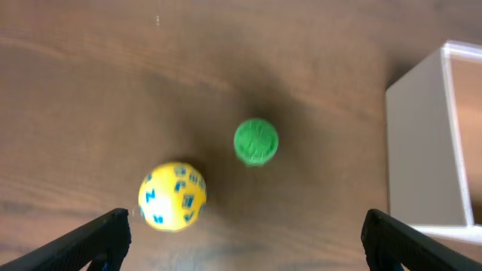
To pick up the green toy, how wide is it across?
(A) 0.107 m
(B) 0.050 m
B
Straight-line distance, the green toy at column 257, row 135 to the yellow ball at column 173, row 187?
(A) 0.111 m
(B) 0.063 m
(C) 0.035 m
A
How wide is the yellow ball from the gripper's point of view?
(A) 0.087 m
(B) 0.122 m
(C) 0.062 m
C
